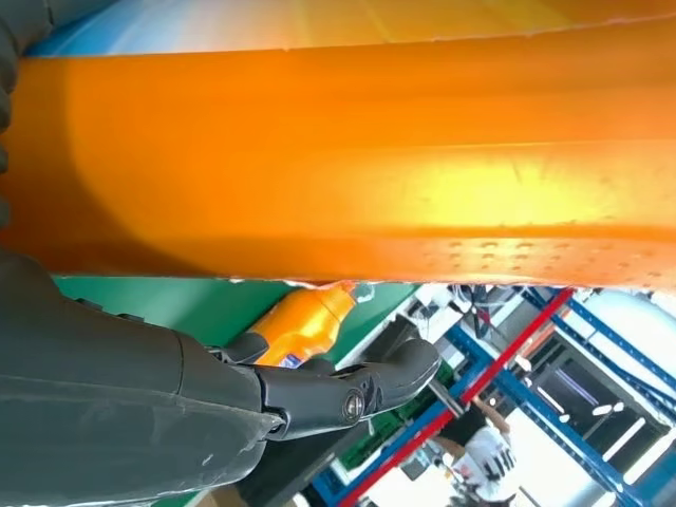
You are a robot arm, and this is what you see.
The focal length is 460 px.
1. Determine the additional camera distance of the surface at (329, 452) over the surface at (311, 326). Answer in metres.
0.337 metres
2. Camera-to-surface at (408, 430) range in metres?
2.650 metres
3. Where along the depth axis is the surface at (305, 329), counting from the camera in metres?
0.478 metres
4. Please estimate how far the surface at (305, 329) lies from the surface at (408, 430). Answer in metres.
2.412 metres
